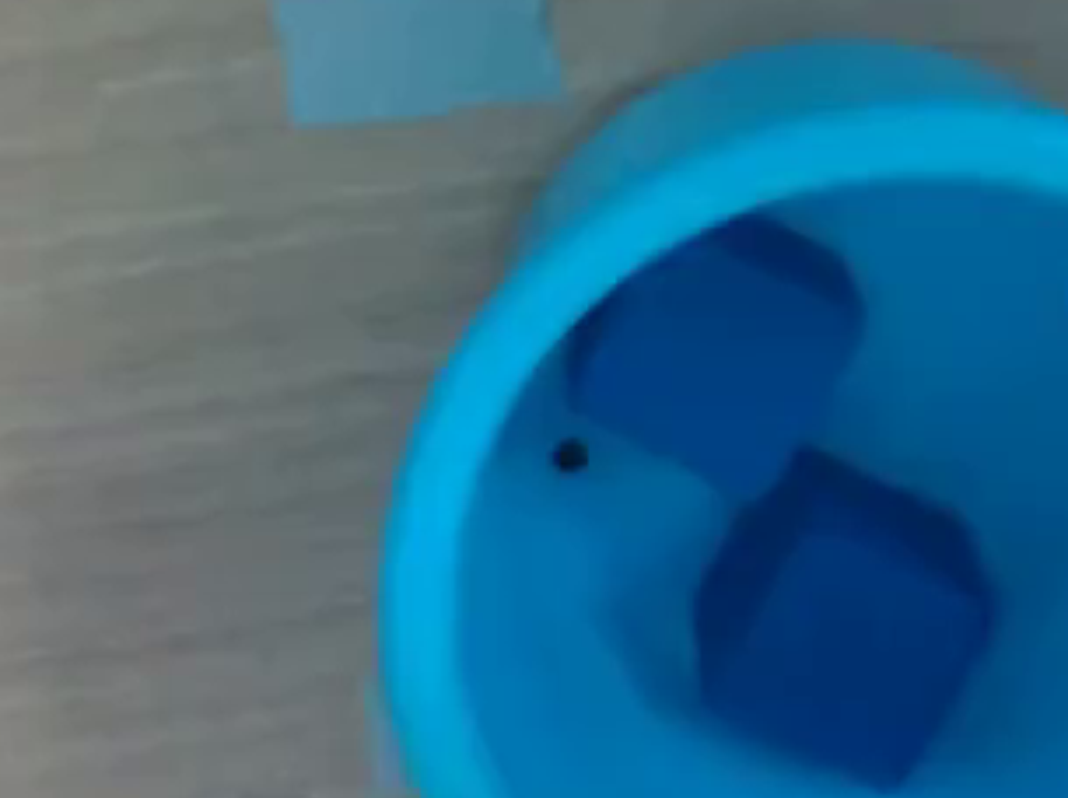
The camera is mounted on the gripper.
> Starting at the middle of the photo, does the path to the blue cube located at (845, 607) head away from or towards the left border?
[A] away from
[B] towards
A
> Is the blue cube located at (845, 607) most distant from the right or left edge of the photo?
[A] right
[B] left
B
